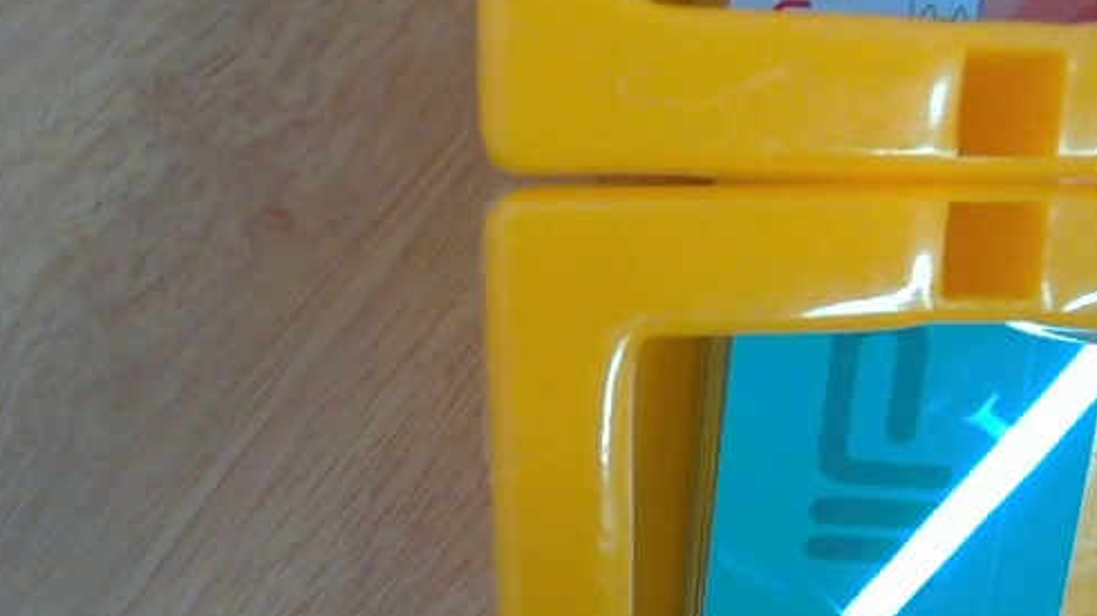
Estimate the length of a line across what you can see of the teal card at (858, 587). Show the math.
Physical size ≈ 5.2 cm
Edges: (705, 570), (1056, 611)
Size in pixels = √((1056 - 705)² + (611 - 570)²) = 353 px
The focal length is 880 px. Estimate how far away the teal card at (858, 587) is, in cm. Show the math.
Distance = focal length · physical size / size in pixels = 880 · 5.2 / 353 = 13.0 cm
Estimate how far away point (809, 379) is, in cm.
11.9
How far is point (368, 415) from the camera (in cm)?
14.0
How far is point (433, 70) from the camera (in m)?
0.130
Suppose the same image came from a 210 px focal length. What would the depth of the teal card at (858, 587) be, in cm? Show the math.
Distance = focal length · physical size / size in pixels = 210 · 5.2 / 353 = 3.1 cm
